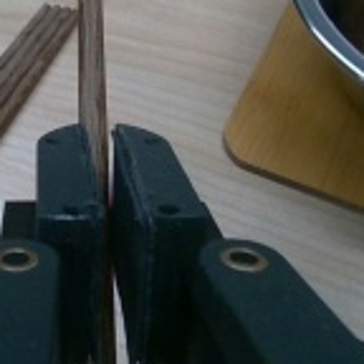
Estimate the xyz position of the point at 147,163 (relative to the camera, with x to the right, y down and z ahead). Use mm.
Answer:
(-6, -3, 92)

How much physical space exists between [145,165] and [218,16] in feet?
0.542

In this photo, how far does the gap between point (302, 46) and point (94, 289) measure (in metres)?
0.173

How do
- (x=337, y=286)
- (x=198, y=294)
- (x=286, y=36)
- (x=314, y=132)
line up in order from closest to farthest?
1. (x=198, y=294)
2. (x=337, y=286)
3. (x=314, y=132)
4. (x=286, y=36)

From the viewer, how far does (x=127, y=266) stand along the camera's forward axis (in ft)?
0.282

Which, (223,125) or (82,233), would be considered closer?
(82,233)

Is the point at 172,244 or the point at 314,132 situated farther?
the point at 314,132

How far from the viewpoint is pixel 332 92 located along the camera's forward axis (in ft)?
0.708

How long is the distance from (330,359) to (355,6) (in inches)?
7.12

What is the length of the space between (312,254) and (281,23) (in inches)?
3.86

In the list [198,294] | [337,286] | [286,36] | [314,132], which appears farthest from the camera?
[286,36]

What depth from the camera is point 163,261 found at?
3.09 inches

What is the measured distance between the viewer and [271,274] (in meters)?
0.072

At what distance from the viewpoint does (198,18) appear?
23.8cm

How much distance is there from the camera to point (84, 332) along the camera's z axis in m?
0.080

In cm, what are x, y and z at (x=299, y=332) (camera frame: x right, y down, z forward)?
(1.2, 1.5, 6.3)

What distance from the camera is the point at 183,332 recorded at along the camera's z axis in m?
0.083

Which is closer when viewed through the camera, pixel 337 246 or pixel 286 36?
pixel 337 246

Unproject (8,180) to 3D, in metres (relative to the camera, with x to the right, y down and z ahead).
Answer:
(-0.062, 0.000, 0.193)

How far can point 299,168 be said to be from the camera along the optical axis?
0.199m

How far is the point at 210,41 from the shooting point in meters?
0.232

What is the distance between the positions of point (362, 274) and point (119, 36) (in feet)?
0.417

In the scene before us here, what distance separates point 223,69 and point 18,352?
0.184 m
